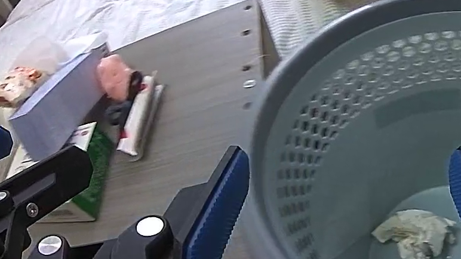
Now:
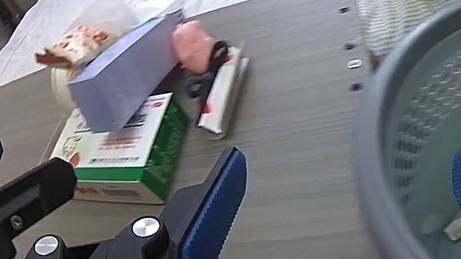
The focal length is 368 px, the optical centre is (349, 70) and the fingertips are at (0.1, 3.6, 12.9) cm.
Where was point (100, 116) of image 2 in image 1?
[36, 147]
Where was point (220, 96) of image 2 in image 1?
[134, 122]
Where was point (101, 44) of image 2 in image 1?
[35, 82]
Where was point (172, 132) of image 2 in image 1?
[98, 157]
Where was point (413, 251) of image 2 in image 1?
out of view
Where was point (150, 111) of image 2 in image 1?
[79, 139]
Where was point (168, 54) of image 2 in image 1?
[95, 86]
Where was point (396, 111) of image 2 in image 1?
[279, 126]
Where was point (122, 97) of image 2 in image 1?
[53, 130]
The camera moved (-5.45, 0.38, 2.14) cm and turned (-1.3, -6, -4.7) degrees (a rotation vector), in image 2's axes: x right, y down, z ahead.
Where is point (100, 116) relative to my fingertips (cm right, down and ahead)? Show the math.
Same point in image 1: (36, 147)
Lens distortion: too large to triangulate
Estimated depth ≈ 21.0 cm
Right of the camera ≈ -17.2 cm
Down from the camera ≈ 3.2 cm
From the fingertips = (right, down, depth) − fingertips = (-17.2, 3.2, 21.0) − (0.1, 3.6, 12.9) = (-17.3, -0.4, 8.1) cm
Is that point where the fingertips would close? no
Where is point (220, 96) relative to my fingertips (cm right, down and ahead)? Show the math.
Same point in image 1: (134, 122)
Lens distortion: too large to triangulate
Estimated depth ≈ 26.0 cm
Right of the camera ≈ -9.5 cm
Down from the camera ≈ 2.0 cm
From the fingertips = (right, down, depth) − fingertips = (-9.5, 2.0, 26.0) − (0.1, 3.6, 12.9) = (-9.6, -1.6, 13.1) cm
Is that point where the fingertips would close? no
